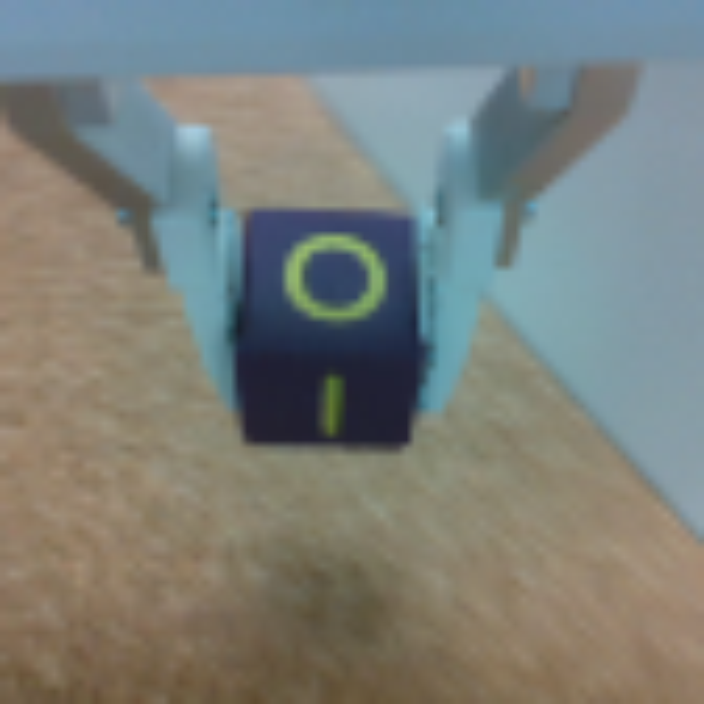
Distance of the surface at (x=138, y=364) from the lens?
A) 11.5 inches B) 5.4 inches
Answer: A
Check: the surface at (x=616, y=657) nearer than 7 inches to camera?
A) Yes B) No
Answer: B
Quick one: depth of the surface at (x=322, y=465)?
A) 7.6 inches B) 11.1 inches C) 5.2 inches D) 16.2 inches
Answer: B
the surface at (x=29, y=641) further from lens than the surface at (x=674, y=188)
A) Yes B) No
Answer: B
What's the depth of the surface at (x=62, y=498) in this frame?
A) 14.2 inches B) 10.1 inches
Answer: B
The surface at (x=616, y=657) and the surface at (x=322, y=465): distance?
A) 1.9 inches B) 9.1 inches C) 4.1 inches D) 20.0 inches
Answer: C
Distance between the surface at (x=29, y=641) and the surface at (x=54, y=423) please
A) 1.6 inches B) 2.7 inches
Answer: B
